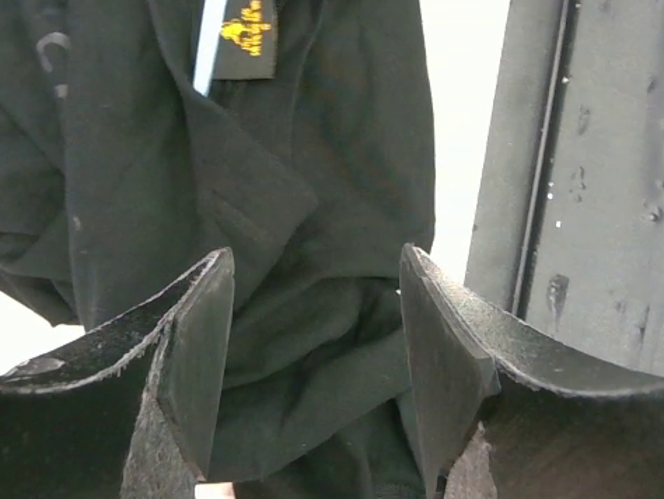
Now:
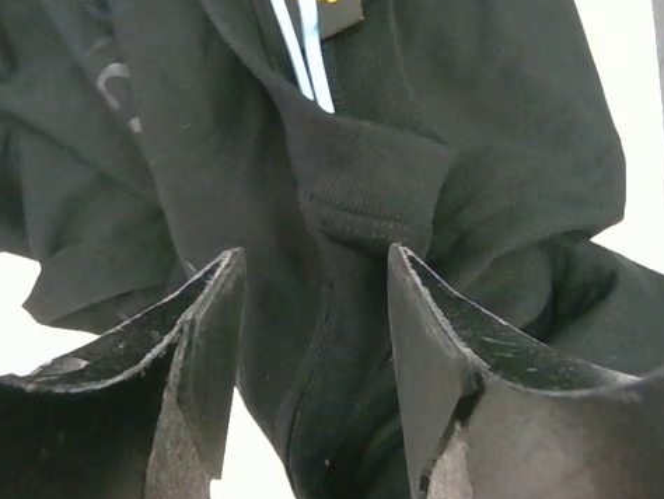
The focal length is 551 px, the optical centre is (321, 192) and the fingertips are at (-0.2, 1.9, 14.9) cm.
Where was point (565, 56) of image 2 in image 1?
[414, 150]
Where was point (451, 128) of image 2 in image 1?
[316, 176]
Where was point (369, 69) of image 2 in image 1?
[265, 113]
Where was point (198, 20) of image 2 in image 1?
[144, 23]
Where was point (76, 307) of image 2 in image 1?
out of view
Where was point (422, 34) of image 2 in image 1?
[317, 99]
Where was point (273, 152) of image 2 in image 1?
[176, 150]
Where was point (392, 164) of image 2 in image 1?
[277, 189]
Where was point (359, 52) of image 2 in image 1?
[262, 98]
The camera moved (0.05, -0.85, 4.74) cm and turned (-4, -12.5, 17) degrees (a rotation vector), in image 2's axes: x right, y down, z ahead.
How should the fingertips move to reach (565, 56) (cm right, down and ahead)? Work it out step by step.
Same point in image 1: (414, 150)
Lens distortion: small
Corrected for the turn = (414, 150) rotated by (4, 12.5, -17) degrees = (520, 62)
Disparity in x = 520 - 565 = -45 px
Pixels from centre = 520 - 321 = 199 px
Depth = (focal length · move right - pixels from centre · move ahead) / disparity = (551 · 0.05 - 199 · 4.74) / (-45) = (27.55 - 943.26) / (-45) = -915.71 / (-45) = 20.3 cm
Right of the camera = (x - centre x) · depth / focal length = (565 - 321) · 20.3 / 551 = 9.0 cm
Down from the camera = (y - centre y) · depth / focal length = (56 - 192) · 20.3 / 551 = -5.0 cm
From the fingertips = (right, down, depth) - fingertips = (9.0, -5.0, 20.3) - (-0.2, 1.9, 14.9) = (9.2, -6.9, 5.4) cm
If I closed now, would that point be between the fingertips? no
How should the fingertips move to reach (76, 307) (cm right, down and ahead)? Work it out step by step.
Same point in image 1: out of view, so can't triangulate
Depth by eye ≈ 25.5 cm
Right of the camera ≈ -11.5 cm
Down from the camera ≈ 5.4 cm
From the fingertips = (right, down, depth) - fingertips = (-11.5, 5.4, 25.5) - (-0.2, 1.9, 14.9) = (-11.3, 3.5, 10.6) cm
If I closed now, would that point be between the fingertips? no
